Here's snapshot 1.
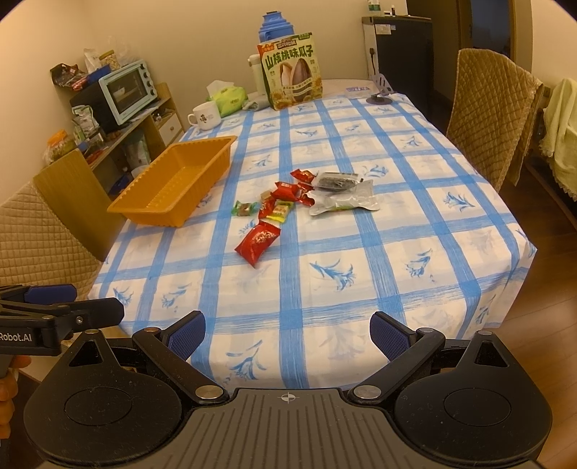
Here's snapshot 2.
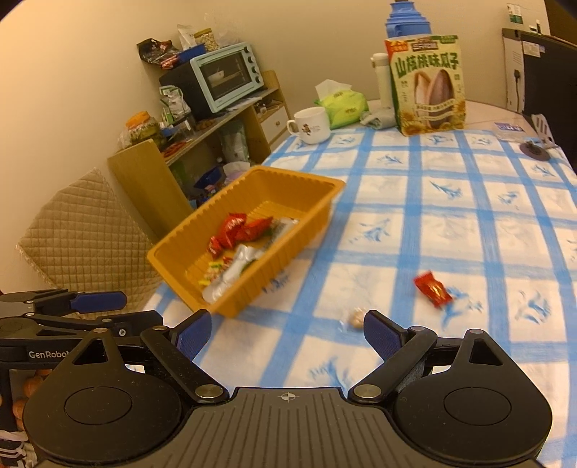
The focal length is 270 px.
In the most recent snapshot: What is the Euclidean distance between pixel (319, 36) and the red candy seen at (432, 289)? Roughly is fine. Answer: 52 inches
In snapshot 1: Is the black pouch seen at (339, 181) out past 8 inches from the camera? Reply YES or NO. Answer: YES
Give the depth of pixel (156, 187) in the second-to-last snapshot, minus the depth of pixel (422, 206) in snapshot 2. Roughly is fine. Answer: 8 inches
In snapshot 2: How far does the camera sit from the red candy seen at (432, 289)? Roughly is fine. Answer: 10 inches
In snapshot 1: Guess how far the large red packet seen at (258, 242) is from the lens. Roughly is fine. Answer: 15 inches
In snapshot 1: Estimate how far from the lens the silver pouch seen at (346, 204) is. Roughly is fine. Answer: 16 inches
